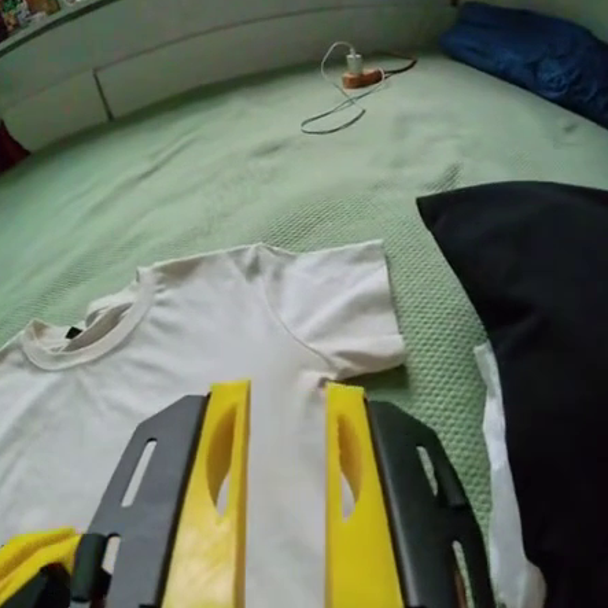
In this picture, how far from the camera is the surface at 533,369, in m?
0.211 metres

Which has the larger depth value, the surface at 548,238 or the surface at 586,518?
the surface at 548,238

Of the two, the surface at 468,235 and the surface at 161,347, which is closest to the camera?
the surface at 468,235

